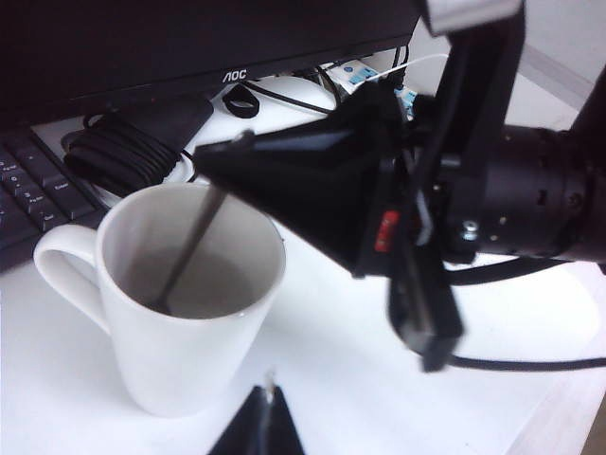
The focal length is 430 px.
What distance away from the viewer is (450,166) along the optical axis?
0.155 m

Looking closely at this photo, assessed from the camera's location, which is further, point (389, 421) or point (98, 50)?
point (389, 421)

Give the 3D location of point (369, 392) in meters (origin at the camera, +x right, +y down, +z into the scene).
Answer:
(0.041, 0.116, 0.305)

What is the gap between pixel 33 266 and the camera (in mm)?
293

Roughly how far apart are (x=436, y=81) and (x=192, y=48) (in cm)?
51.2

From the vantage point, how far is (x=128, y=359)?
20.9 cm

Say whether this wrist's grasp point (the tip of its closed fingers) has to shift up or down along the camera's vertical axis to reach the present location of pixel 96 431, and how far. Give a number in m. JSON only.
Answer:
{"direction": "down", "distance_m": 0.075}

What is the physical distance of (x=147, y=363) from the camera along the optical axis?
201mm

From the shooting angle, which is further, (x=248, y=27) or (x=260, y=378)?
(x=248, y=27)

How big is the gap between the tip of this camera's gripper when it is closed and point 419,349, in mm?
55

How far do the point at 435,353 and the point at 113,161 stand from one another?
29.9 cm

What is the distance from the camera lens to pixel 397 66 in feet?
2.120

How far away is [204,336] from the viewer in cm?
17.9

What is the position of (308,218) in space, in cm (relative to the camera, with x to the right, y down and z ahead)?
(-0.1, -0.4, 17.9)

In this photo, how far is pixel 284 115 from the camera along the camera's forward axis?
0.508m

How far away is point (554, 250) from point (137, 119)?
334mm

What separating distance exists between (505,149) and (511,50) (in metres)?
0.041

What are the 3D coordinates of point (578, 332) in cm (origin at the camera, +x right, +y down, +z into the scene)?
(25.3, 9.8, 41.0)

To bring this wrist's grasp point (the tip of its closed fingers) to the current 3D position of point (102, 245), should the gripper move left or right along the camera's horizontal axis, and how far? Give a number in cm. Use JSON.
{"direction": "left", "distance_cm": 7.8}

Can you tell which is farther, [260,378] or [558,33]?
[558,33]

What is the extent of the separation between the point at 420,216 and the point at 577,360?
334 millimetres

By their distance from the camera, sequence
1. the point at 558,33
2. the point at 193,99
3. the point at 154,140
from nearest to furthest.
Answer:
the point at 154,140 < the point at 193,99 < the point at 558,33

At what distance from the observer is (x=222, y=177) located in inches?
7.03

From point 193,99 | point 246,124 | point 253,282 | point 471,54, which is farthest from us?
point 246,124

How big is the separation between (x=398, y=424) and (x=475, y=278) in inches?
6.49

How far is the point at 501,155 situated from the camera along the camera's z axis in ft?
0.531

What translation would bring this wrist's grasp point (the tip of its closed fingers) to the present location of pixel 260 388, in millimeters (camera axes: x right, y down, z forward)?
(-24, 67, 189)
